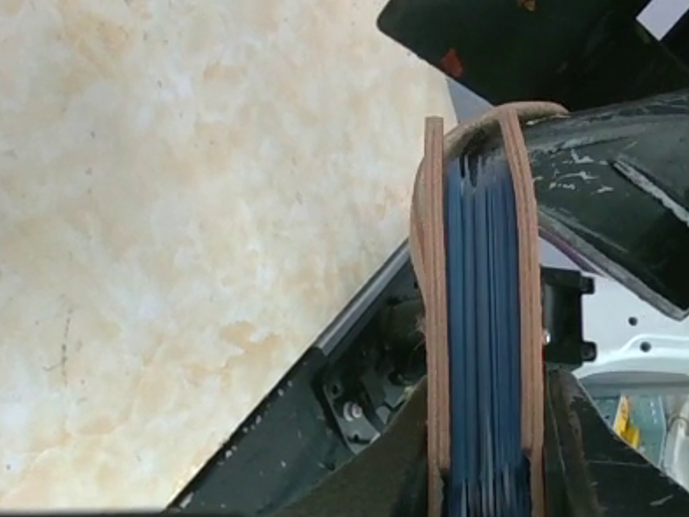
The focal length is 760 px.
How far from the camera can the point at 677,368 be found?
48.7 centimetres

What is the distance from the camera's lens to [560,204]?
18.1 cm

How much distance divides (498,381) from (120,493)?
30.4cm

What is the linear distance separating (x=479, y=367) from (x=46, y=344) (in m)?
0.278

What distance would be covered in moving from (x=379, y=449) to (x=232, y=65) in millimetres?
392

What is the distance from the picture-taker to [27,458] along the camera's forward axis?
33.4cm

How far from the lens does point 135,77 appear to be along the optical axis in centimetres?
40.3

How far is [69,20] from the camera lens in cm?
37.4

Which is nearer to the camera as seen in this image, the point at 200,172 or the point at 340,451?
the point at 200,172

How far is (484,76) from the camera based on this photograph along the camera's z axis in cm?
24.1

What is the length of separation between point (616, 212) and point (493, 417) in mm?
101

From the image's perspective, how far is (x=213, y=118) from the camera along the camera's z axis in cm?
44.7

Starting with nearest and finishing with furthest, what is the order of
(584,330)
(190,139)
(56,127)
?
(56,127), (190,139), (584,330)

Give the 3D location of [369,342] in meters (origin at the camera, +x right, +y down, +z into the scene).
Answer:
(0.019, 0.060, 0.541)

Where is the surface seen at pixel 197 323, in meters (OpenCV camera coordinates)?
(-0.075, 0.035, 0.422)

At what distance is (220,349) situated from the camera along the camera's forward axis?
17.05 inches

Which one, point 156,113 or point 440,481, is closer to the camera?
point 440,481

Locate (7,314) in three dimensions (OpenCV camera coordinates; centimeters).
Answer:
(-13.1, 2.3, 33.5)

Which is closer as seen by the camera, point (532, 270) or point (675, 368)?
point (532, 270)

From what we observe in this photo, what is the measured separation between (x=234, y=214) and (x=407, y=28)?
0.809ft

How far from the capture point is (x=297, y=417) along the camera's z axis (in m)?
0.479

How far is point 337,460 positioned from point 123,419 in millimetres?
169

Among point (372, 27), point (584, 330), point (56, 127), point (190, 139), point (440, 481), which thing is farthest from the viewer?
point (372, 27)
